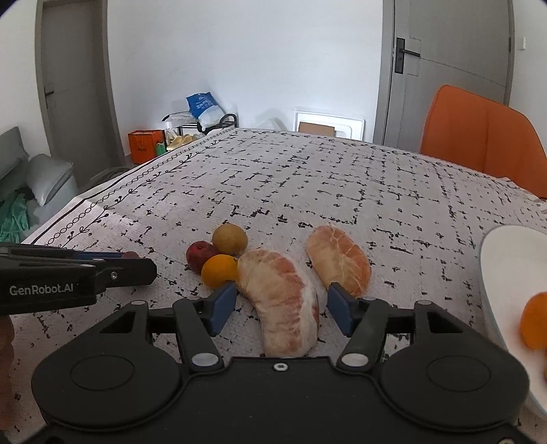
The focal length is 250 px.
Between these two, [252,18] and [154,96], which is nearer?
[252,18]

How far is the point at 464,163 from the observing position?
54.9 centimetres

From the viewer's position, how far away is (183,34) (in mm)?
1532

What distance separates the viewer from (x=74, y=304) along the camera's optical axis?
8.2cm

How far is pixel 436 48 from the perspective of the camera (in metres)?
1.02

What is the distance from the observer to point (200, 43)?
5.093 feet

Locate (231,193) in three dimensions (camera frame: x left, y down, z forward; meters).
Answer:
(0.053, -0.034, 0.269)

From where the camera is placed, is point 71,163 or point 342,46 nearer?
point 71,163

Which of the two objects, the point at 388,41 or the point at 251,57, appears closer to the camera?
the point at 388,41

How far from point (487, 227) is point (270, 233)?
0.25 metres

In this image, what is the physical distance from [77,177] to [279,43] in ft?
6.97

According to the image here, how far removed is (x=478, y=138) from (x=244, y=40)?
1.62 m

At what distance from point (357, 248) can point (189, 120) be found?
6.525ft

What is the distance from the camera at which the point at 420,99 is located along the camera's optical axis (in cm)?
125.5

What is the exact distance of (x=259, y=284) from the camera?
15.3 centimetres

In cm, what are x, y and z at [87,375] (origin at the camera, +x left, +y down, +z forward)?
(4.6, 3.6, 3.9)

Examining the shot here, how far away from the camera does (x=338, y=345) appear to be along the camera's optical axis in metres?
0.14

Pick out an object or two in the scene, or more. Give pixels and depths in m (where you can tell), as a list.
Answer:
- chair (479, 137): 0.528 m
- round fruit (229, 237): 0.190 m
- orange (219, 270): 0.160 m
- tablecloth (342, 178): 0.304 m
- bowl (503, 273)
- apple (198, 254): 0.177 m
